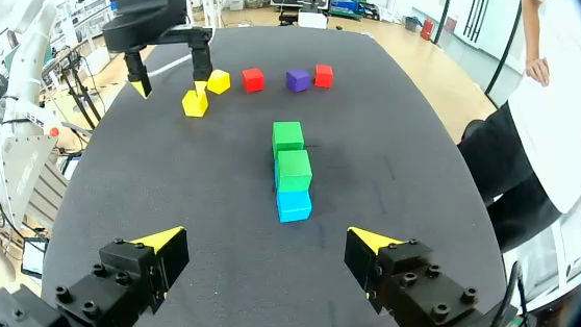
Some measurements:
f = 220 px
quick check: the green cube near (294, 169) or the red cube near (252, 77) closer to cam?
the green cube
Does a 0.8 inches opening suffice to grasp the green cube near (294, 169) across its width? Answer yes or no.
no
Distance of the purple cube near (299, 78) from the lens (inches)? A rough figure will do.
approximately 14 inches
